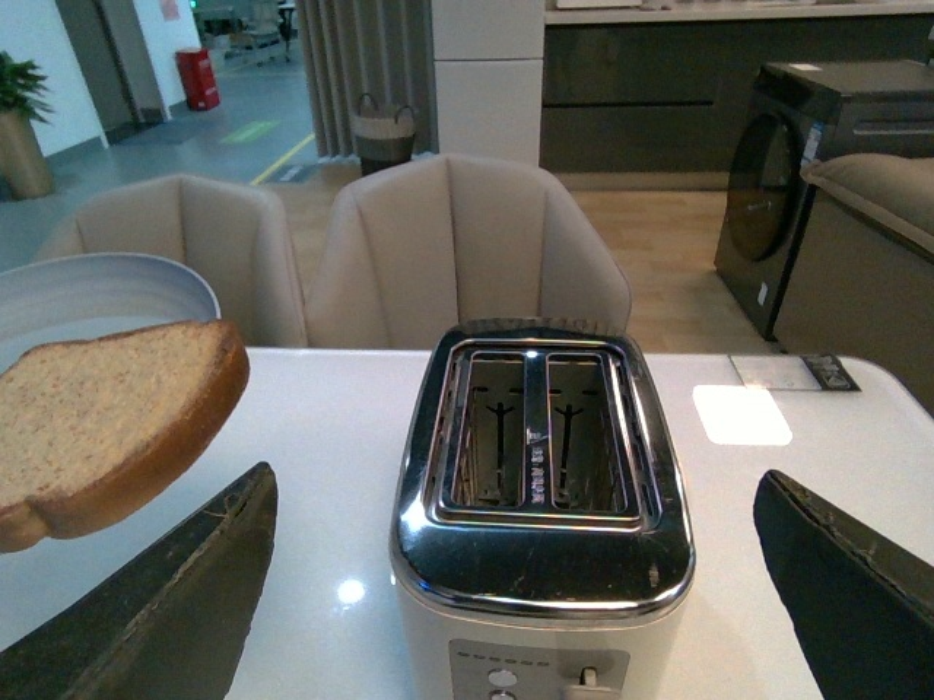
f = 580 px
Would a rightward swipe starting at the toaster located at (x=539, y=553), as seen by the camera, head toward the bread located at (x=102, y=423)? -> no
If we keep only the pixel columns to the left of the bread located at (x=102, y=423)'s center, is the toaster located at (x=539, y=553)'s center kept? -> no
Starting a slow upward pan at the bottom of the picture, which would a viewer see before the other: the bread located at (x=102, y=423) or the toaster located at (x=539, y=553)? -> the toaster
